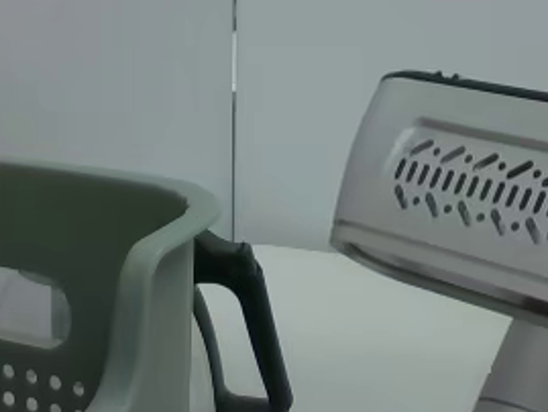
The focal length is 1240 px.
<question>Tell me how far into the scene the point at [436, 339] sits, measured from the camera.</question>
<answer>about 78.9 cm</answer>
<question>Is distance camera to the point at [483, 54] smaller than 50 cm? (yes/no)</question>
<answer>no</answer>
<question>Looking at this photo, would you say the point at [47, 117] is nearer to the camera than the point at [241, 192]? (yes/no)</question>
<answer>yes</answer>
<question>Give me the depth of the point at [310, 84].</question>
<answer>about 96.1 cm</answer>
